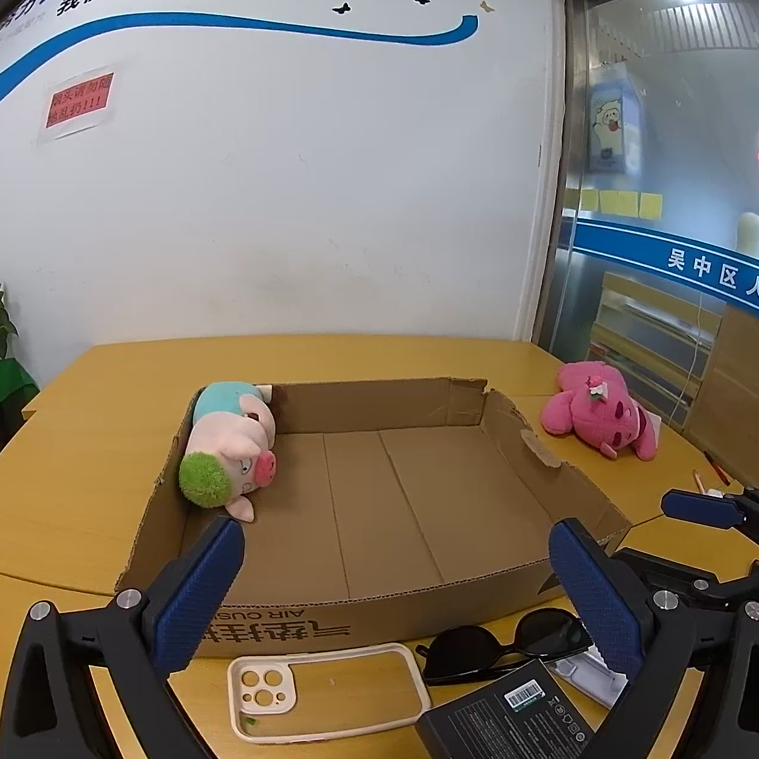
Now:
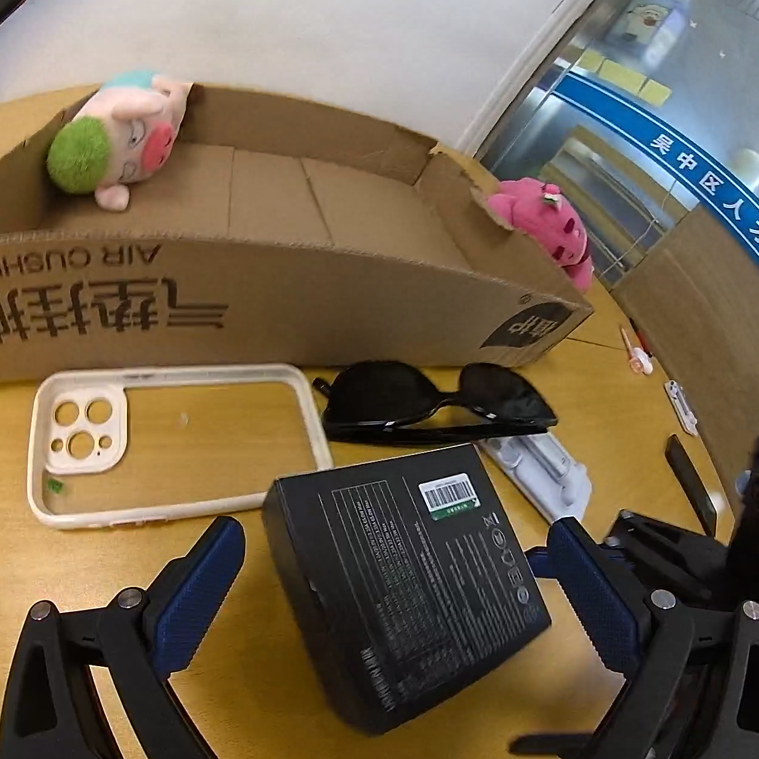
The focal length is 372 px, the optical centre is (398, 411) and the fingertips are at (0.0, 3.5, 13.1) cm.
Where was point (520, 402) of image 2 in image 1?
[567, 634]
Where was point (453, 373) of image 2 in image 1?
[514, 625]
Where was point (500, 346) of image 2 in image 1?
[554, 587]
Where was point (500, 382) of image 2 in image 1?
[550, 622]
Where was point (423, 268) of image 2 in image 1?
[483, 579]
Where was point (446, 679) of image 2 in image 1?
out of view
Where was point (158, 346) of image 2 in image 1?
[308, 644]
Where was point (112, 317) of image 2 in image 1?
[278, 635]
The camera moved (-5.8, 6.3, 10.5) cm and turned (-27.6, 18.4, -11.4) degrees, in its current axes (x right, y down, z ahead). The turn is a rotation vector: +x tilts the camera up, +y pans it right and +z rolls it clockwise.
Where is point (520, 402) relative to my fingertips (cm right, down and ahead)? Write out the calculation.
In image 1: (567, 634)
Lens distortion: too large to triangulate
Depth by eye: about 21.7 cm
Right of the camera: about 7.5 cm
Down from the camera: about -0.6 cm
From the fingertips = (right, down, depth) - fingertips = (7.5, -0.6, 21.7) - (0.0, 3.5, 13.1) = (7.5, -4.1, 8.6) cm
Between the fingers? no
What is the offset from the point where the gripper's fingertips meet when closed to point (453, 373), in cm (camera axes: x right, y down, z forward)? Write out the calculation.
In image 1: (514, 625)
Lens distortion: too large to triangulate
Depth by eye: about 27.5 cm
Right of the camera = (x - centre x) * depth / focal length = (453 - 398) * 27.5 / 372 = 4.1 cm
Down from the camera = (y - centre y) * depth / focal length = (373 - 411) * 27.5 / 372 = -2.8 cm
From the fingertips = (right, down, depth) - fingertips = (4.1, -2.8, 27.5) - (0.0, 3.5, 13.1) = (4.1, -6.3, 14.4) cm
Between the fingers? no
